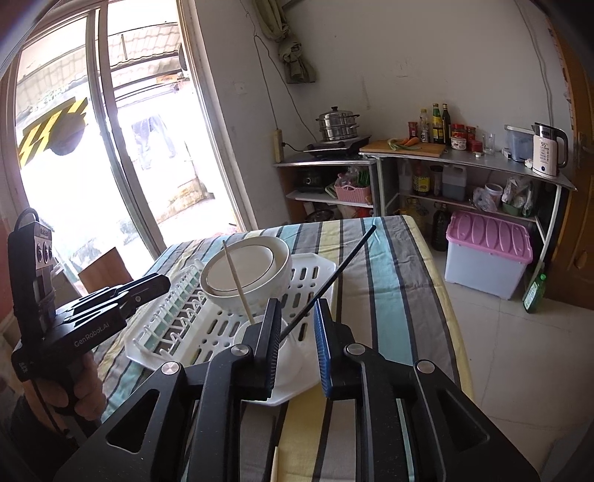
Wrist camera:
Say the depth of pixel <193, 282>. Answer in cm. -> 47.0 cm, roughly.
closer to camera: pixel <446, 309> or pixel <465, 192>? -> Looks like pixel <446, 309>.
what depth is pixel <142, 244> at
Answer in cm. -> 114.6 cm or so.
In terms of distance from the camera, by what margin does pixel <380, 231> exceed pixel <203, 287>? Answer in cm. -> 15.4 cm behind.
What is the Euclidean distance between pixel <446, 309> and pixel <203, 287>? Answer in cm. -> Around 37.0 cm, point to point.
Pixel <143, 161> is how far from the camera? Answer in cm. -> 224.3 cm from the camera.
